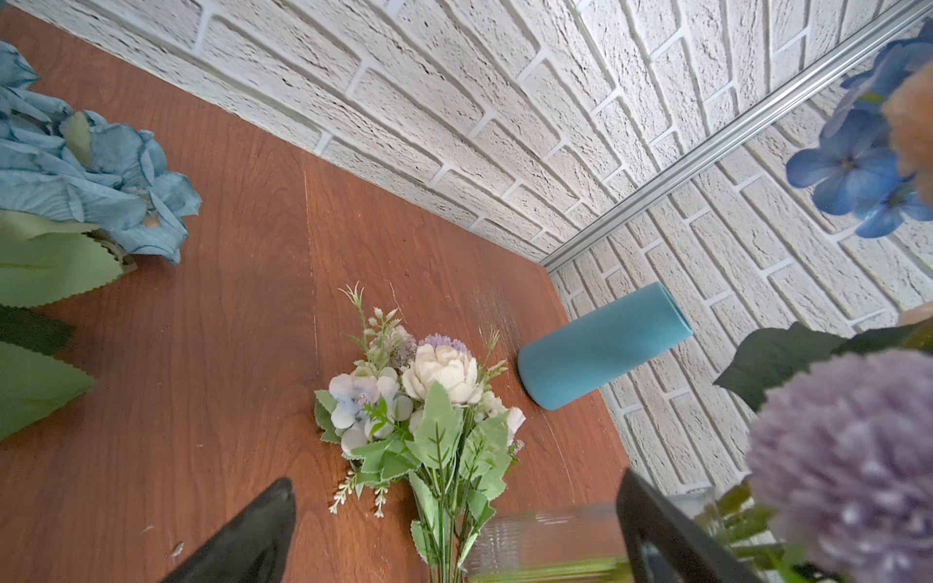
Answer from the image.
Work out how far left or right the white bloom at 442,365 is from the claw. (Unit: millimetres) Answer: To line the gripper up with the white bloom at 442,365, it needs to move 9 millimetres to the left.
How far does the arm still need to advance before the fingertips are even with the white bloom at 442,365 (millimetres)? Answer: The white bloom at 442,365 lies ahead of the gripper tips, along the gripper axis, by 124 millimetres.
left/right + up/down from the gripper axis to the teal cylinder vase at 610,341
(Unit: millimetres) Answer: The alignment correction needed for the teal cylinder vase at 610,341 in the gripper's own frame is 195 millimetres to the right and 135 millimetres down.
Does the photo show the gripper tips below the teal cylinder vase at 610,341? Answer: Yes.
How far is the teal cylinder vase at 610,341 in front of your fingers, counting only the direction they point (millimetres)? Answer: The approach-axis offset between the TCP and the teal cylinder vase at 610,341 is 284 millimetres.
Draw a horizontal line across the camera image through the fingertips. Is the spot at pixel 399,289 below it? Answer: No.
